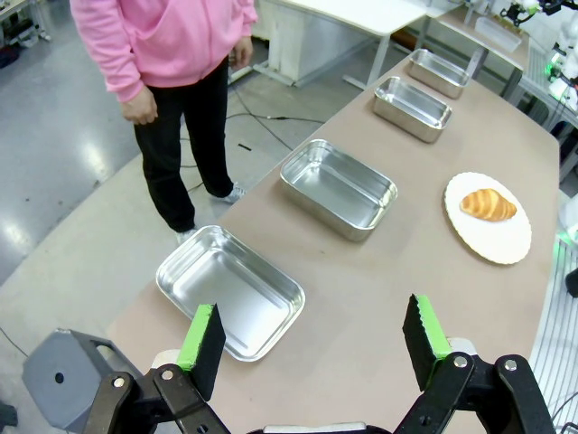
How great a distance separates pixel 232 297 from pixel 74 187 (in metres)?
1.690

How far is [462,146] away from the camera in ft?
2.338

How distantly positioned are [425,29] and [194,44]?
2.262 meters

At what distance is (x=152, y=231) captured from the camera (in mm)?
1543

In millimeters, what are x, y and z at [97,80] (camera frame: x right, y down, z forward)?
(-1581, -1167, 2199)

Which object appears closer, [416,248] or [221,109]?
[416,248]

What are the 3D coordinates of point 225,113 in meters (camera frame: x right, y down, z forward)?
(-0.245, -0.417, 1.200)

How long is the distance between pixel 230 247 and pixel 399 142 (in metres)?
0.451

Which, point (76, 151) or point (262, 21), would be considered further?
point (262, 21)

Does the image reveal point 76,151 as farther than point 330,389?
Yes

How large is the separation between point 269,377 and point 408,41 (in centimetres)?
330.9

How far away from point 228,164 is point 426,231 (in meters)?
1.416

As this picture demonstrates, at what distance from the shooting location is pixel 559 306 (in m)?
0.657

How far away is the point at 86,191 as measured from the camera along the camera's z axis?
163.4 centimetres

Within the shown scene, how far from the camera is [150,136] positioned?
0.972 m

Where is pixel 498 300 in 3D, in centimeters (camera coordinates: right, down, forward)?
(38.2, 14.3, 49.9)

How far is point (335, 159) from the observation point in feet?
1.936

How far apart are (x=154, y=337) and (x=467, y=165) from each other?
0.722m

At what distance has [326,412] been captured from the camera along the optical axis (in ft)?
1.280

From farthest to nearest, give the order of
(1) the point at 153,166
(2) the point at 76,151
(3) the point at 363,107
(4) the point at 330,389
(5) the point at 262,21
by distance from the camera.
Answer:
1. (5) the point at 262,21
2. (2) the point at 76,151
3. (1) the point at 153,166
4. (3) the point at 363,107
5. (4) the point at 330,389

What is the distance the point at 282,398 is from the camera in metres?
0.397

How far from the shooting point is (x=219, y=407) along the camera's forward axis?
1.252ft

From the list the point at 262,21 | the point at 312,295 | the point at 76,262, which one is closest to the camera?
the point at 312,295
